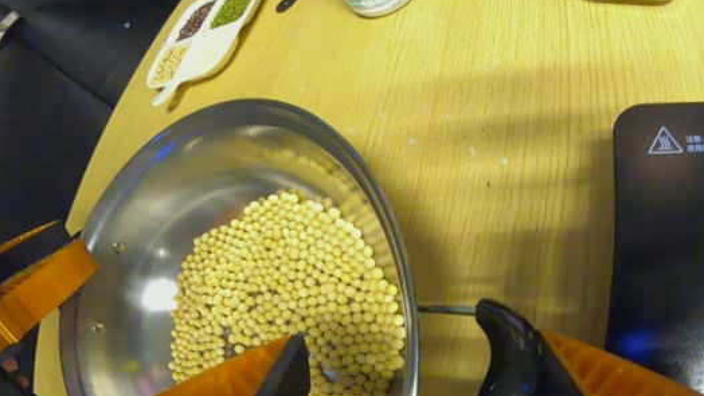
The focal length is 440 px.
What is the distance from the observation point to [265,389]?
115 millimetres

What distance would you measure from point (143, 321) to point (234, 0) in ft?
1.335

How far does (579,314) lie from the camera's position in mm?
177

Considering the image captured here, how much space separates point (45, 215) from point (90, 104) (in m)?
0.482

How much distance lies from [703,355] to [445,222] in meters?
0.155

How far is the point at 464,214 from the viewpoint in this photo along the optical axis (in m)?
0.231

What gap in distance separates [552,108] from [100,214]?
32.1 cm

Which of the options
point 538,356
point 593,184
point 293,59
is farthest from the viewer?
point 293,59

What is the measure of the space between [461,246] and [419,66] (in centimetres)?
15.1

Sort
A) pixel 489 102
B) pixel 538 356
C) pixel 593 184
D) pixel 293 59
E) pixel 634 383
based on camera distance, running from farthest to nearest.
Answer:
pixel 293 59 → pixel 489 102 → pixel 593 184 → pixel 538 356 → pixel 634 383

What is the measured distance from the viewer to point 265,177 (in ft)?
0.886

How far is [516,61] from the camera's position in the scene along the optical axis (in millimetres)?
251

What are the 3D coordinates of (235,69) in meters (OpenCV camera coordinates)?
(-0.123, -0.146, 0.417)

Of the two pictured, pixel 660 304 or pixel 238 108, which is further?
pixel 238 108

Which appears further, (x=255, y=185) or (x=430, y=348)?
(x=255, y=185)

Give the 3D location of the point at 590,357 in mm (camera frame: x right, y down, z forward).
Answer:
(72, 59, 113)

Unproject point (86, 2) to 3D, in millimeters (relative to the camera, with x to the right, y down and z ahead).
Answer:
(-466, -351, 560)

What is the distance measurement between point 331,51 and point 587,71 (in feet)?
0.696

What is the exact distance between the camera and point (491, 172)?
9.11 inches

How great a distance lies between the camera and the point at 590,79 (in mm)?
218

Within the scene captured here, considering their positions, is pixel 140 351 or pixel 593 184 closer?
pixel 593 184

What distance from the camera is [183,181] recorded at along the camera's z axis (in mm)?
287

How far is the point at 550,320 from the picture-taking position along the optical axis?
0.183 m
